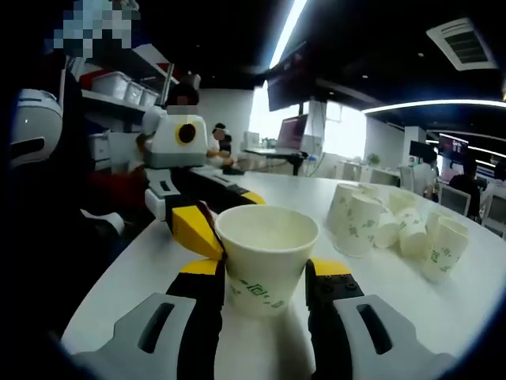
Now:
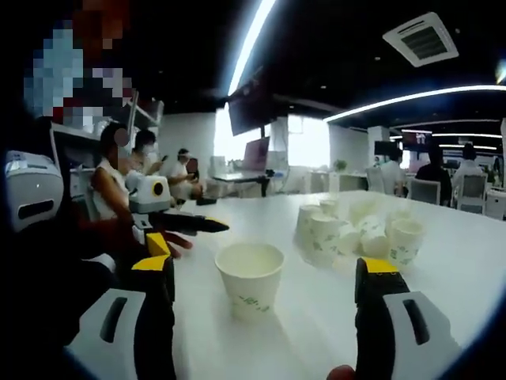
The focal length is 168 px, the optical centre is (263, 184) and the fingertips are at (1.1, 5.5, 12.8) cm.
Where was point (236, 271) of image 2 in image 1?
[252, 243]
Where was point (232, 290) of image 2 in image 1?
[238, 271]
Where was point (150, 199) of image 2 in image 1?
[173, 147]
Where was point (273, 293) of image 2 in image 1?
[294, 280]
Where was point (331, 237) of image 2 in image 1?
[371, 223]
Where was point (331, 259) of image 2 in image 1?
[365, 251]
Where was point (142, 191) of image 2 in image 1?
[162, 134]
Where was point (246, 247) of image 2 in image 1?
[276, 211]
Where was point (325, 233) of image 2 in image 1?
[365, 217]
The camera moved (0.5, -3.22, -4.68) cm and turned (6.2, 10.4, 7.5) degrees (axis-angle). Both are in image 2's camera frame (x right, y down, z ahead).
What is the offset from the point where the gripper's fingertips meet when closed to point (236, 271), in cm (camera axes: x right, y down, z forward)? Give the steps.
Same point in image 1: (252, 243)
Lens distortion: small
Without the rotation = (252, 243) rotated by (-6.2, -10.4, -7.5) degrees = (229, 269)
Shift in x = 229 - 236 = -7 px, too small to triangulate
Estimated depth ~ 17.5 cm
Right of the camera ~ -3.1 cm
Down from the camera ~ 10.1 cm
Offset = (right, down, depth) - fingertips = (-3.1, 10.1, 17.5) - (1.1, 5.5, 12.8) = (-4.2, 4.6, 4.7) cm
Would closing now pinch that exact spot? no
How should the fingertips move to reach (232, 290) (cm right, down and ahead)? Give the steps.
Same point in image 1: (238, 271)
Lens distortion: too large to triangulate
Estimated depth ~ 13.7 cm
Right of the camera ~ -3.0 cm
Down from the camera ~ 10.4 cm
Offset = (right, down, depth) - fingertips = (-3.0, 10.4, 13.7) - (1.1, 5.5, 12.8) = (-4.1, 4.9, 0.9) cm
Would closing now pinch that exact spot? no
